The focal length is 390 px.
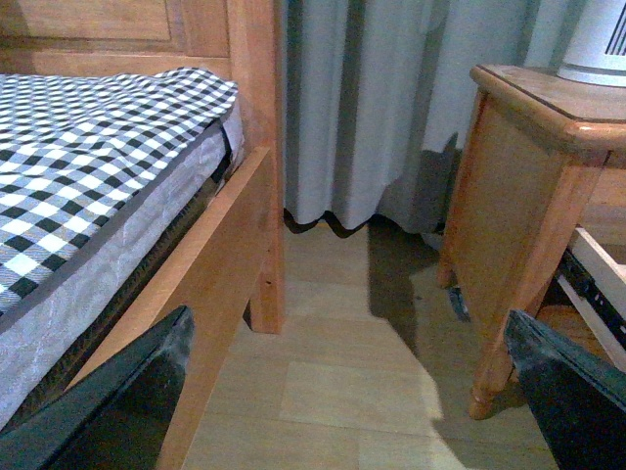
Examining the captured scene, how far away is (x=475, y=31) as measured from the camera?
0.787 meters

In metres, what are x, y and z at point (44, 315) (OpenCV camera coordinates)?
(-0.136, 0.038, 0.196)

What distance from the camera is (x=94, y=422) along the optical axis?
64 millimetres

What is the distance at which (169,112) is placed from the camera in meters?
0.368

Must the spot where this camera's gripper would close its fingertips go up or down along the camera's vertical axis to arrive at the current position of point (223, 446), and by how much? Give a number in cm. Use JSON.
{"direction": "down", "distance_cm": 28.8}

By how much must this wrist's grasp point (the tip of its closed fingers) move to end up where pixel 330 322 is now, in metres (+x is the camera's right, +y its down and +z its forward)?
(0.027, 0.148, 0.704)

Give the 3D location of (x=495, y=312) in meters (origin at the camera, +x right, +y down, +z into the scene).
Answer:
(0.263, 0.104, 0.557)

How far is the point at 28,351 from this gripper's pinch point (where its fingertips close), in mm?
173

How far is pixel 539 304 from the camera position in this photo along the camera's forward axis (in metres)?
0.505

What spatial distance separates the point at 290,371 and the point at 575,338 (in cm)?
44.8

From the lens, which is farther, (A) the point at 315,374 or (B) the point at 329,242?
(B) the point at 329,242

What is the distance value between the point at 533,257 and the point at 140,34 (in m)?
0.593

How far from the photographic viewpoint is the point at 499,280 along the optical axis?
1.817 ft

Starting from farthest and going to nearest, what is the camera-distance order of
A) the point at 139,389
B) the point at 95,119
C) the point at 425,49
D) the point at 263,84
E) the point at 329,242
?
the point at 329,242, the point at 425,49, the point at 263,84, the point at 95,119, the point at 139,389

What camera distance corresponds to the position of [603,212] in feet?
1.508

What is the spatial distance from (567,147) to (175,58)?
1.641 ft

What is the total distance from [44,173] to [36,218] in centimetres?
4.9

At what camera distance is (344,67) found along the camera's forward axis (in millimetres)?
884

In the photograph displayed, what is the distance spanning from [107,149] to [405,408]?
58.3 centimetres

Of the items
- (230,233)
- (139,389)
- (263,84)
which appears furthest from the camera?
(263,84)

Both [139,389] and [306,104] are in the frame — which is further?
[306,104]

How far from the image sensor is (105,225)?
0.239 meters

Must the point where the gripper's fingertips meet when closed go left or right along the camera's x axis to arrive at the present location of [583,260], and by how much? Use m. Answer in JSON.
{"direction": "right", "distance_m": 0.291}

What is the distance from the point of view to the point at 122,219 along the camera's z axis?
0.837ft

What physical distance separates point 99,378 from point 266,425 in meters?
0.604

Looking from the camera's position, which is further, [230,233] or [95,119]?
[230,233]

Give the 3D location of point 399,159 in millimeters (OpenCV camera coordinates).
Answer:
(224, -209, 1002)
